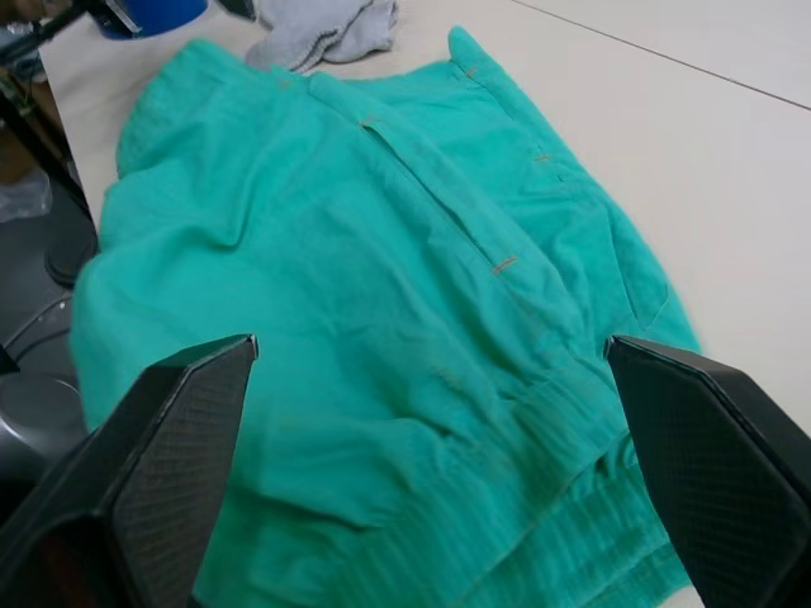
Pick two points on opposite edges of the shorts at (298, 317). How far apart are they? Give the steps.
Real size ≈ 23.1 cm
Edge pixels: (72, 317), (687, 317)
Size in pixels = 687 - 72 = 615 px
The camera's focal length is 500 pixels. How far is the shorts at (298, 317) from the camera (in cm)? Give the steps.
Depth = focal length * real size / size in pixels = 500 * 23.1 / 615 = 18.8 cm
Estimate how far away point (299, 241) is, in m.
0.240
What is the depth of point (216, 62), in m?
0.337
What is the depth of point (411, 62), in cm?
37.9
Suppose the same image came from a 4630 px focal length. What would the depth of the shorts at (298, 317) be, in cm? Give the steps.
Depth = focal length * real size / size in pixels = 4630 * 23.1 / 615 = 173.9 cm
